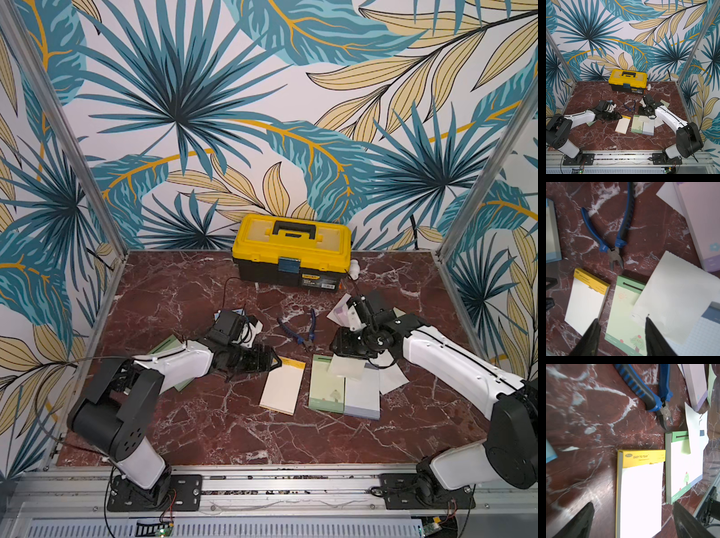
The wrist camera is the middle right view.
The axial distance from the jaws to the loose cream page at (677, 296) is 2.3 inches.
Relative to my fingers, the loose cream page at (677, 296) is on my right.
